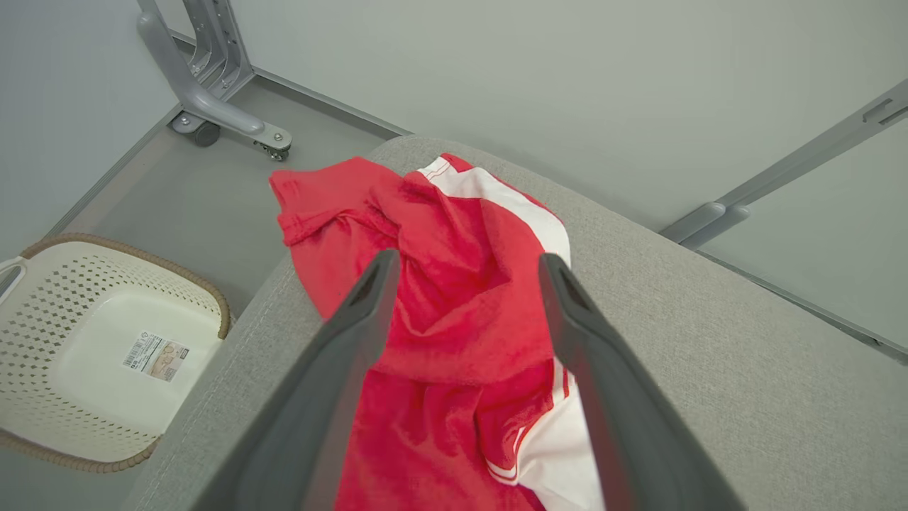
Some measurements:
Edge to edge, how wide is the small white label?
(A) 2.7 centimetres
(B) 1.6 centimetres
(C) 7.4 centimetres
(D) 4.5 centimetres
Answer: (C) 7.4 centimetres
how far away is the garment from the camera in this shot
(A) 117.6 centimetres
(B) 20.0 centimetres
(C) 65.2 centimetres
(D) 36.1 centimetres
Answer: (B) 20.0 centimetres
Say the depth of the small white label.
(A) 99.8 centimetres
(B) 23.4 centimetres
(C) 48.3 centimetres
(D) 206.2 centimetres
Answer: (C) 48.3 centimetres
